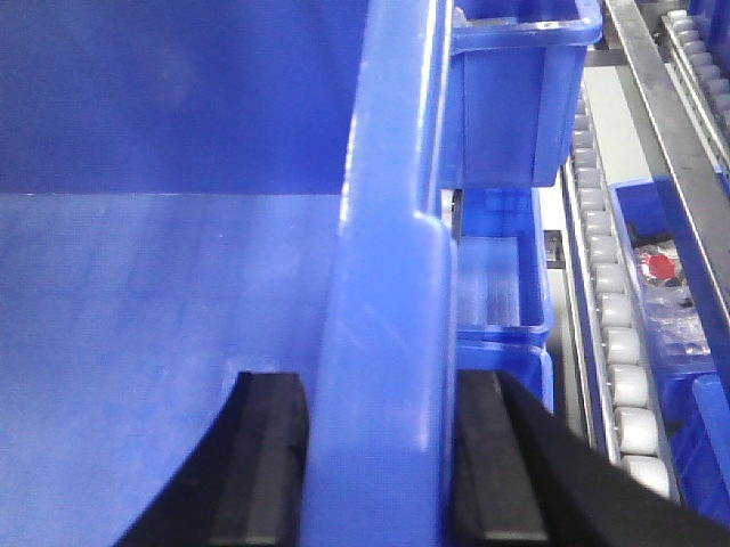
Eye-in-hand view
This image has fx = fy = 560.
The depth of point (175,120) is 27.3 cm.
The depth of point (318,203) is 32.5 cm.
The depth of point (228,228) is 31.6 cm.
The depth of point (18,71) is 25.2 cm.
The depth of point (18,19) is 22.8 cm.
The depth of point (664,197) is 52.3 cm.
